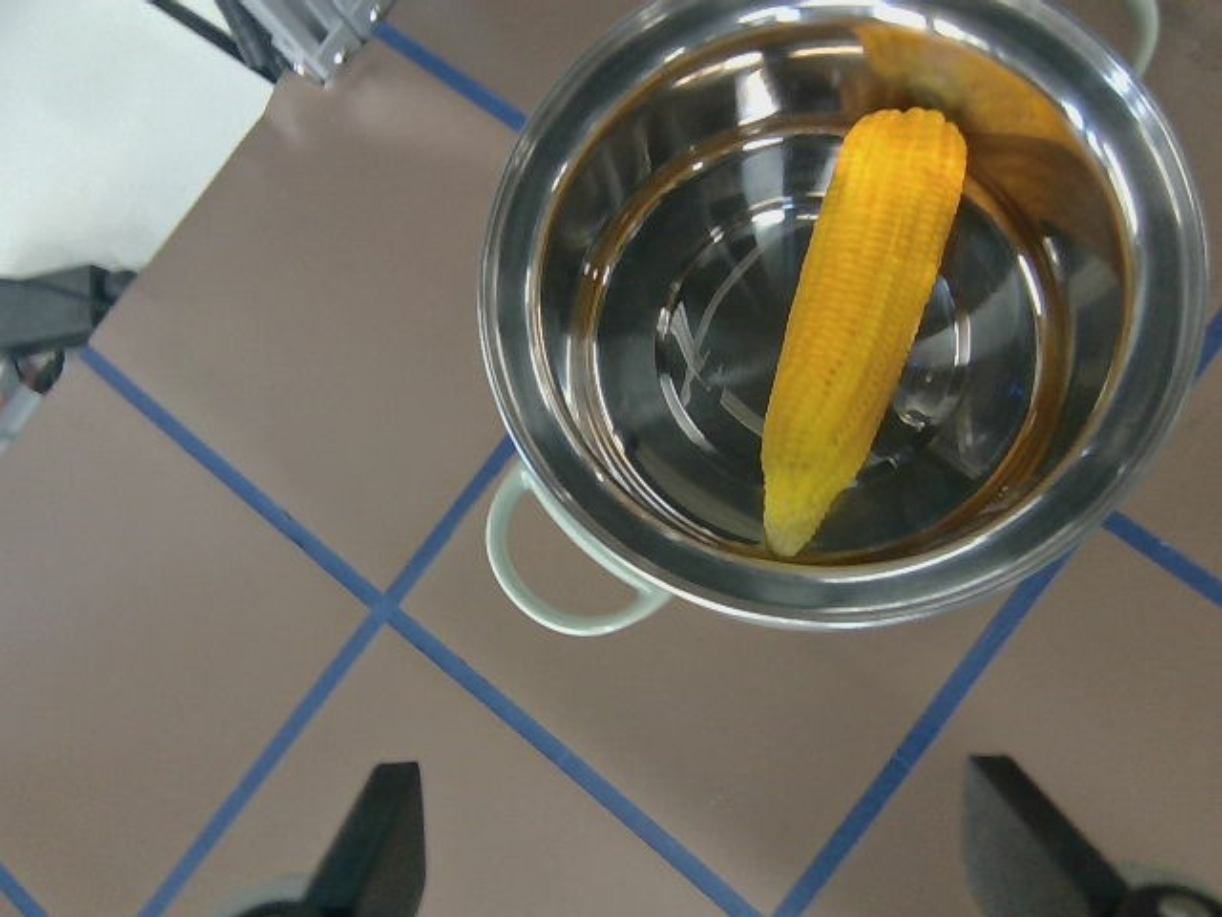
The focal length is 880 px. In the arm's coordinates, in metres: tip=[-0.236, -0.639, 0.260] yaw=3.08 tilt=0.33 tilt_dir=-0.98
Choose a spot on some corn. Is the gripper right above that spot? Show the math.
Corn: pixel (871, 262)
Going straight down, the gripper lands at: (758, 670)
Gap right in the image ≈ 0.052 m
Gap up in the image ≈ 0.158 m
Image right, in the arm's axes = (cos(yaw), sin(yaw)) = (cos(3.08), sin(3.08)) = (-0.998, 0.062)
Image up, in the arm's axes = (-sin(yaw), cos(yaw)) = (-0.062, -0.998)
Move = gap right × image right + gap up × image up = 0.052 × (-0.998, 0.062) + 0.158 × (-0.062, -0.998) = (-0.062, -0.154) m
Goal = tip + move = (-0.236, -0.639) + (-0.062, -0.154) = (-0.298, -0.793) m
Distance to move = √((-0.062)² + (-0.154)²) = 0.166 m
Lined up (within 0.02 m)? 0.166 ≥ 0.02, so no
